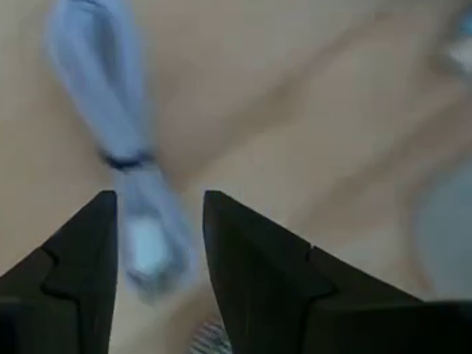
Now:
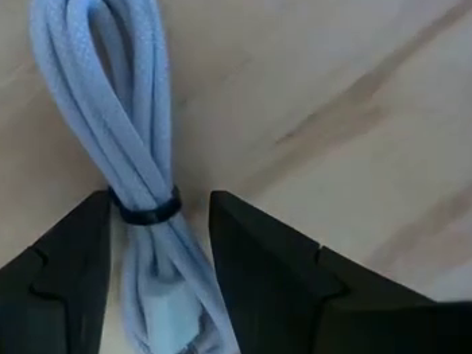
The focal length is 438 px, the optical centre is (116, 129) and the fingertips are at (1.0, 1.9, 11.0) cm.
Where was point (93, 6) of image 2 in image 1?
[90, 21]
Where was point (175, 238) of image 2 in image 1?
[153, 184]
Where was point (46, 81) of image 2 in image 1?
[56, 73]
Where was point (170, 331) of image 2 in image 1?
[149, 254]
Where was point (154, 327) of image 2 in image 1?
[137, 251]
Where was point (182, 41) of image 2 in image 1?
[147, 57]
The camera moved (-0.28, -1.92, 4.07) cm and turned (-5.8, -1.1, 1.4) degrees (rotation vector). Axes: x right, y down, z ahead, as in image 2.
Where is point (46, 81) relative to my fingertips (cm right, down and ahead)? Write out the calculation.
In image 1: (56, 73)
Lens distortion: small
Corrected for the turn = (56, 73) rotated by (5.8, 1.1, -1.4) degrees = (62, 29)
Disparity in y = 29 - 81 = -52 px
Pixels from centre = 29 - 129 = -100 px
Depth = (focal length * move down - pixels from centre * move ahead) / disparity = (438 * (-1.92) - (-100) * 4.07) / (-52) = (-840.96 - (-407)) / (-52) = -433.96 / (-52) = 8.3 cm
Right of the camera = (x - centre x) * depth / focal length = (46 - 116) * 8.3 / 438 = -1.3 cm
Down from the camera = (y - centre y) * depth / focal length = (81 - 129) * 8.3 / 438 = -0.9 cm
Offset = (right, down, depth) - fingertips = (-1.3, -0.9, 8.3) - (1.0, 1.9, 11.0) = (-2.3, -2.8, -2.7) cm
Between the fingers? no
